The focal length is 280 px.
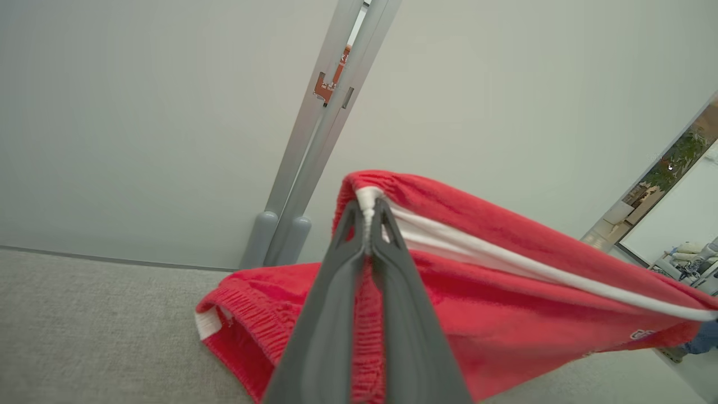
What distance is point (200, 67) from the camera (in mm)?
362

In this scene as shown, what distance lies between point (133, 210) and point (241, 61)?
0.31m

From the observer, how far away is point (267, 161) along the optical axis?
458 mm

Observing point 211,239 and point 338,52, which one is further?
point 211,239

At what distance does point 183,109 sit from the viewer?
1.262 ft

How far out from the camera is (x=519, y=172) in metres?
0.60

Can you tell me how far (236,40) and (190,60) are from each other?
67 millimetres

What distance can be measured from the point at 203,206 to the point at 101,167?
15.2 cm

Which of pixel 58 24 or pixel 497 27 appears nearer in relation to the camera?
pixel 58 24

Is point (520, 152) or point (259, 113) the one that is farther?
point (520, 152)

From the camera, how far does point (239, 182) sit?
1.532 feet

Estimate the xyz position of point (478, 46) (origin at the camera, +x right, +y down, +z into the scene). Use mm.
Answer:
(193, -235, 435)

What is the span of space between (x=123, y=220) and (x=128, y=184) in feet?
0.25

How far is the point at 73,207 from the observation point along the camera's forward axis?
1.374ft

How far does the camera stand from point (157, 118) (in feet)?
1.26

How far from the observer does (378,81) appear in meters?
0.43

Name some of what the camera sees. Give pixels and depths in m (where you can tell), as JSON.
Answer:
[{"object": "grey metal post", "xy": [314, 141], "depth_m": 0.459}, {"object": "red garment", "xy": [505, 292]}, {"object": "ribbed elastic hem", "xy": [247, 314]}, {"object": "plain pale wall", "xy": [141, 113], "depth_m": 0.374}]

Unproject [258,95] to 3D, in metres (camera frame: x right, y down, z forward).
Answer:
(-0.146, -0.143, 0.399)
